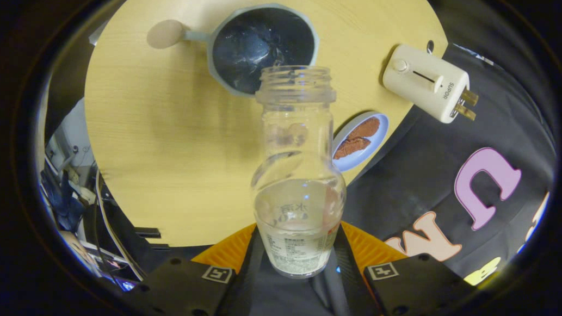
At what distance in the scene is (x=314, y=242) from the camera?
100 millimetres

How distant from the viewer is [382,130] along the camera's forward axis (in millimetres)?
424

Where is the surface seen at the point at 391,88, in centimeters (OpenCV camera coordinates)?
(22.9, -16.9, 29.3)

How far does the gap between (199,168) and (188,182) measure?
51mm

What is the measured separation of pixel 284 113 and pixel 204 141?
0.223 metres

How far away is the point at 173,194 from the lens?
330 millimetres

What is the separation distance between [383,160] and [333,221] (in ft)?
2.412

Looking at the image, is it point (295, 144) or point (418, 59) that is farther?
point (418, 59)

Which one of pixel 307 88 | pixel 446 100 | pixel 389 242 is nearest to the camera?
pixel 307 88

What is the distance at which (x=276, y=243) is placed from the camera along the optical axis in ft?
0.350

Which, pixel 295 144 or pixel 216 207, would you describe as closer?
pixel 295 144

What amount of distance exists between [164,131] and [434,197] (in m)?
0.848

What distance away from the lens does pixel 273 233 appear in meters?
0.101

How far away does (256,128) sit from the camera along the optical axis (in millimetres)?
289

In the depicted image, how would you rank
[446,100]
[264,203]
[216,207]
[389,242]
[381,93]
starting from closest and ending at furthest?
[264,203] → [446,100] → [381,93] → [216,207] → [389,242]

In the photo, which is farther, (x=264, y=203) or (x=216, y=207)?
(x=216, y=207)

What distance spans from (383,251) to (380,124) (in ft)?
1.348

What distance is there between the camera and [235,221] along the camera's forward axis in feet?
1.731

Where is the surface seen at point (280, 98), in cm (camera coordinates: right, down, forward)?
(-0.1, -3.2, 7.8)

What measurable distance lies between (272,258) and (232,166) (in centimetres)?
23.7

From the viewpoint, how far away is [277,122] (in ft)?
0.280

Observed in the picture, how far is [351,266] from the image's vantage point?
7.5 cm

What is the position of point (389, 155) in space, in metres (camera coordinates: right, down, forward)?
(0.473, -0.009, 0.679)
